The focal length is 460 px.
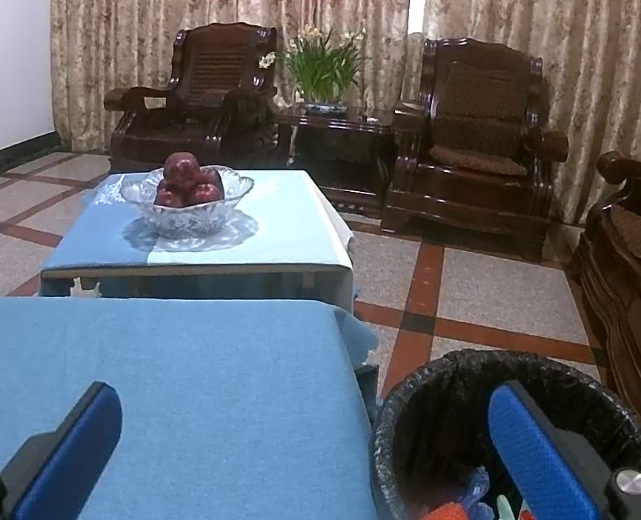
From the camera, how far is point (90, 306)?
24.43 inches

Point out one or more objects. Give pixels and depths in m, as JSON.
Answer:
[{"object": "black-lined trash bin", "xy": [453, 393], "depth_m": 0.514}, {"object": "blue-clothed table", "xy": [8, 371], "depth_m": 0.470}, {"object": "low table", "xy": [223, 252], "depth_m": 0.798}]

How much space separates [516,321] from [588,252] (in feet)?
1.581

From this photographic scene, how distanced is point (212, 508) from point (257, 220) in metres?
0.665

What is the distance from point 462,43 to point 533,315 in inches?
64.49

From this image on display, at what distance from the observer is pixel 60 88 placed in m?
3.294

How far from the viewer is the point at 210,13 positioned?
2690 millimetres

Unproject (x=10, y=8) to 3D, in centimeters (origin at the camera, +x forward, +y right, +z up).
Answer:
(258.5, -244.4, 201.4)

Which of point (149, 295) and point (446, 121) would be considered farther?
point (446, 121)

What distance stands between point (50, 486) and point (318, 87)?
7.574 feet

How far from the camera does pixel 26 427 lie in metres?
0.401

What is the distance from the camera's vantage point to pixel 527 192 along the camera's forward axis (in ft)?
6.246

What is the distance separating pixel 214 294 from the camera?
0.776 metres

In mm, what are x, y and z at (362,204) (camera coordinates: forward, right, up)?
(2318, 216, 286)

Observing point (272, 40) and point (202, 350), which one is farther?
point (272, 40)

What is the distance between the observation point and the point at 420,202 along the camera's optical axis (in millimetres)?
2060

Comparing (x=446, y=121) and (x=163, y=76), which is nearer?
(x=446, y=121)

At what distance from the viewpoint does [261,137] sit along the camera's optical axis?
2538 mm
